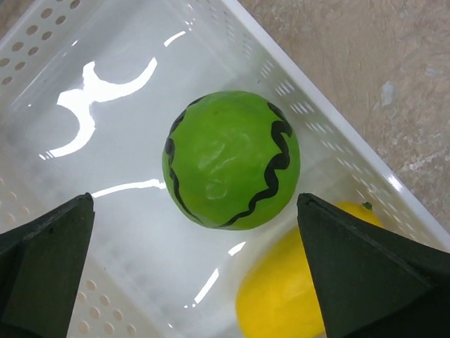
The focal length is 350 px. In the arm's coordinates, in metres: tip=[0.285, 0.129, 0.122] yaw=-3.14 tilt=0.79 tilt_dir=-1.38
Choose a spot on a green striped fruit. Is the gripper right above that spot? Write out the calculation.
Green striped fruit: pixel (231, 147)
Going straight down, the gripper lands at: (206, 199)
Gap right in the image ≈ 0.013 m
Gap up in the image ≈ 0.026 m
Image right, in the arm's axes = (cos(yaw), sin(yaw)) = (cos(-3.14), sin(-3.14)) = (-1.000, -0.002)
Image up, in the arm's axes = (-sin(yaw), cos(yaw)) = (0.002, -1.000)
Move = gap right × image right + gap up × image up = 0.013 × (-1.000, -0.002) + 0.026 × (0.002, -1.000) = (-0.013, -0.026) m
Goal = tip + move = (0.285, 0.129) + (-0.013, -0.026) = (0.272, 0.103) m
Distance to move = √((-0.013)² + (-0.026)²) = 0.029 m
Lined up (within 0.02 m)? 0.029 ≥ 0.02, so no
